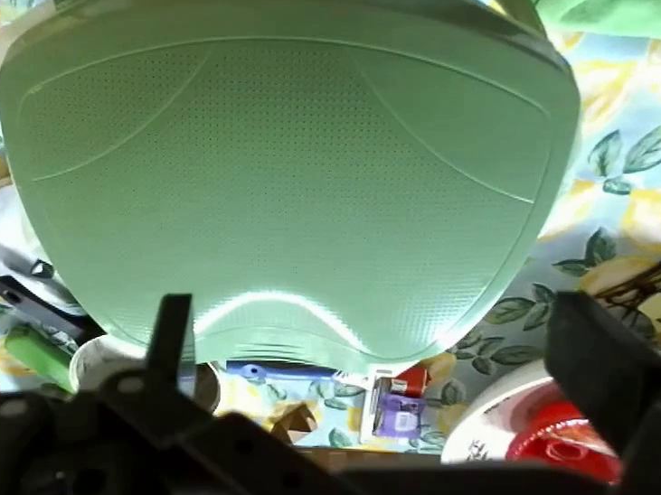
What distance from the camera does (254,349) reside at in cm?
37.4

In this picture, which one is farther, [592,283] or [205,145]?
[592,283]

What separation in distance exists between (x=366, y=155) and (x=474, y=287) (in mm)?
100

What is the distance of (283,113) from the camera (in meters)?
0.279

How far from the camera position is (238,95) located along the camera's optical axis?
277 mm

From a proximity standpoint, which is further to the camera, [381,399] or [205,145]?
[381,399]

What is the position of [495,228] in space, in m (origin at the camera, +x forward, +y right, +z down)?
(0.321, 0.076, -0.009)

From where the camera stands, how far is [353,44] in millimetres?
267

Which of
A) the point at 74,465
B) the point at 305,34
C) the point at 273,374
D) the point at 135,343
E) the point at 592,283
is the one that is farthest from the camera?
the point at 273,374

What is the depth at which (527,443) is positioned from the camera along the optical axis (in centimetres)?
75.1

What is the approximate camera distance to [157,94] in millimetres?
282

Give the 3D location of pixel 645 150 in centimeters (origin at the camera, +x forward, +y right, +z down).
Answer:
(57.7, 25.5, -8.0)

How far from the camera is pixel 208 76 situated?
274 mm

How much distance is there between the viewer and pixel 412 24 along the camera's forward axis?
265mm

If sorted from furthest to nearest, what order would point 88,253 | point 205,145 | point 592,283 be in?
point 592,283, point 88,253, point 205,145

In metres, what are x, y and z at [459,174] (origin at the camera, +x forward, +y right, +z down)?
(0.299, 0.056, -0.032)

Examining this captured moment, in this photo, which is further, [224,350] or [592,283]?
[592,283]

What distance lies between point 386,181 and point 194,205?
3.58 inches

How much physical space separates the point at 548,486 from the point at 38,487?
0.252 feet

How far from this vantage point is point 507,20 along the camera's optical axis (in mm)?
286

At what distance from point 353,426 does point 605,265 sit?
1.163ft

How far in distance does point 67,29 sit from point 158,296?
0.145 metres

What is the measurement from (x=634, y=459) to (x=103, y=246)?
0.291m
